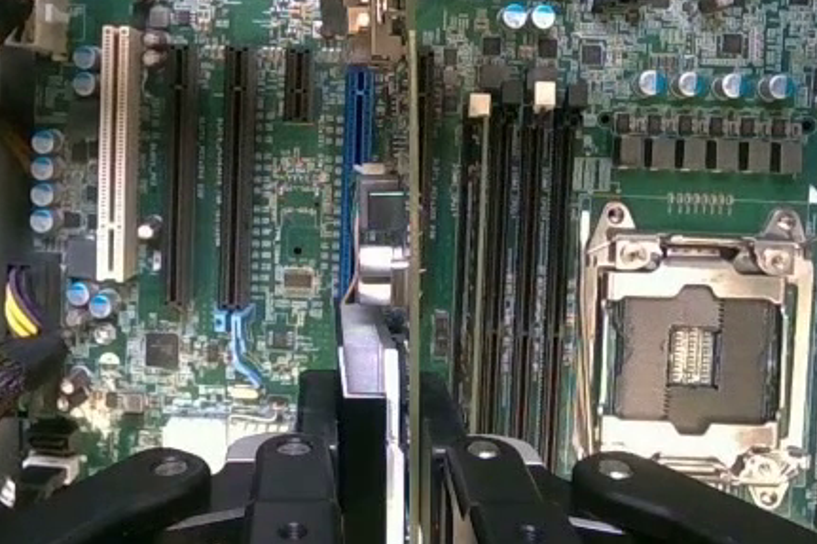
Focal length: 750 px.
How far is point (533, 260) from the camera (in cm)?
25.2
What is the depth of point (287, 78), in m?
0.249
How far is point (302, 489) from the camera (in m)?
0.100
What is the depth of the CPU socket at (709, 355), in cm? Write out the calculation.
Actual span ≈ 7.6 cm
Edge pixels: (580, 351), (809, 359)
Span in pixels = √((809 − 580)² + (359 − 351)²) = 229 px
Distance from the camera = focal length × actual span / span in pixels = 750 × 7.6 / 229 = 24.9 cm
